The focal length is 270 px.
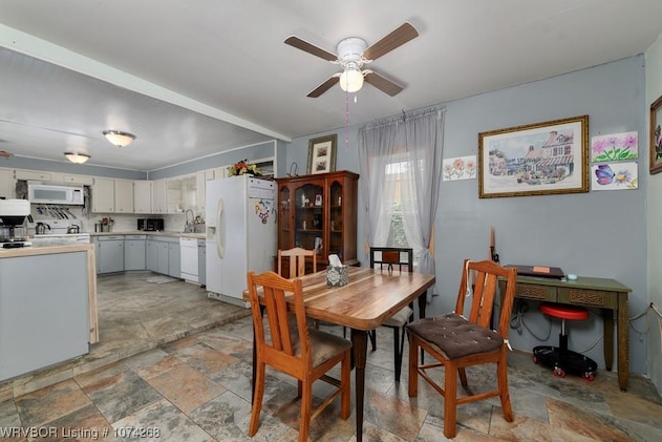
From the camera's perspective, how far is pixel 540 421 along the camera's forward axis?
1679 mm

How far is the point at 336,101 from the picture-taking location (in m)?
2.93

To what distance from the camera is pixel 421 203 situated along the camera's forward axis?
10.1ft

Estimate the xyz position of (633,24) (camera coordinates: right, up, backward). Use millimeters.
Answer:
(2007, 1302, -1805)

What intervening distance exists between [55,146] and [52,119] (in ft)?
5.32

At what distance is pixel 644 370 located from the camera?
215 cm

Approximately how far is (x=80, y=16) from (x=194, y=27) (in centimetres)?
67

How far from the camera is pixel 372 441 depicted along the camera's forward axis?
1.52 metres

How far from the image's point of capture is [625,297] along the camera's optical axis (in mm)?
1929

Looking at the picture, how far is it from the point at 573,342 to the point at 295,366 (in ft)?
8.26

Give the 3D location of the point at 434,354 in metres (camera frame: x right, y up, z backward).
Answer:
(0.63, -0.81, -1.66)

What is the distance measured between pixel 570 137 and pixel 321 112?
243 centimetres

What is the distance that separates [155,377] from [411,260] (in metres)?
2.35

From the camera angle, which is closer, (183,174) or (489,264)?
(489,264)

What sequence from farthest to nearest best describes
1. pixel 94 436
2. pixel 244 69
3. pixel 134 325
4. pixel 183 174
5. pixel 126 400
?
pixel 183 174 > pixel 134 325 > pixel 244 69 > pixel 126 400 > pixel 94 436

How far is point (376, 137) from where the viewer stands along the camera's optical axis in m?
3.40

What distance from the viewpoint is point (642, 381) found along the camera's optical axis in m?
2.07

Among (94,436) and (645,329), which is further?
(645,329)

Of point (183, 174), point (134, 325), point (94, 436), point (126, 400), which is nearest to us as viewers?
point (94, 436)

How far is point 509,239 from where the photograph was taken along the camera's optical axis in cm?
266

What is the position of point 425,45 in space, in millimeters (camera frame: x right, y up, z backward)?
(690, 1277, -1993)

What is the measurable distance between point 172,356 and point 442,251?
286cm

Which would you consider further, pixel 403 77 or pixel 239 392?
pixel 403 77
